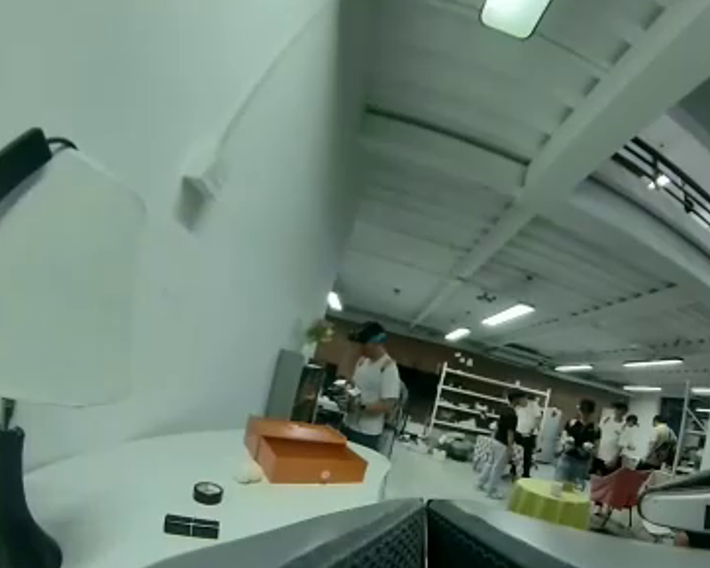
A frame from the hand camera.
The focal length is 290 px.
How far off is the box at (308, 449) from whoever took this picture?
697 millimeters

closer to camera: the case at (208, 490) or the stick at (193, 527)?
the stick

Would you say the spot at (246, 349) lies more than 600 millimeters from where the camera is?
yep

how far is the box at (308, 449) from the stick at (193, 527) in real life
431 millimeters

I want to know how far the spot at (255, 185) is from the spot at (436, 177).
1765 millimeters

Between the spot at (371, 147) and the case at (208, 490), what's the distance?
1958 millimeters

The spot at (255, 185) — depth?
896 millimeters

